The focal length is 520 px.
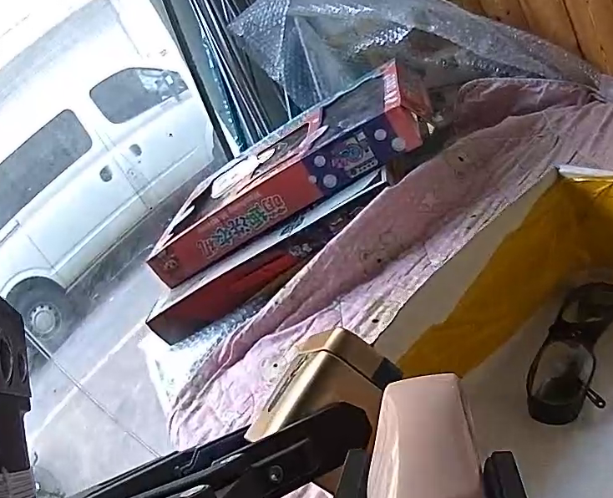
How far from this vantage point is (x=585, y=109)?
0.666m

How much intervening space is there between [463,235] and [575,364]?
0.868 feet

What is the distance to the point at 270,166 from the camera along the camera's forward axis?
2.750 ft

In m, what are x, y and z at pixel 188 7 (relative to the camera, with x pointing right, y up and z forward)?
(-0.271, 0.510, 0.991)

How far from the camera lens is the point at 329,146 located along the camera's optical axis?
26.89 inches

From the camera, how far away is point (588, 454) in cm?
28.3

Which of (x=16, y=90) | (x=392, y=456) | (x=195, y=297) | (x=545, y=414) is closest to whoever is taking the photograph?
(x=392, y=456)

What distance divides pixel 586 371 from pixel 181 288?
0.615 meters

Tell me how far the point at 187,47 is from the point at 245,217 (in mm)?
523

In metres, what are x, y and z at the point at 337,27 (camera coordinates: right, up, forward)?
(0.039, 0.411, 0.897)

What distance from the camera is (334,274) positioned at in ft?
2.034

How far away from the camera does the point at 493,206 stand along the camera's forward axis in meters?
0.589

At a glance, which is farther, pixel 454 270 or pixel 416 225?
pixel 416 225

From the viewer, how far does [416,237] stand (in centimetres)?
62.2

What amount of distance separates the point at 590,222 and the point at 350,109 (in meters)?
0.493

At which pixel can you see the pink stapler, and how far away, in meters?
(424, 460), 0.099 meters

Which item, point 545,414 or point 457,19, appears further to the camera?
point 457,19

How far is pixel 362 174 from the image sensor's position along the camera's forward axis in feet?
2.250
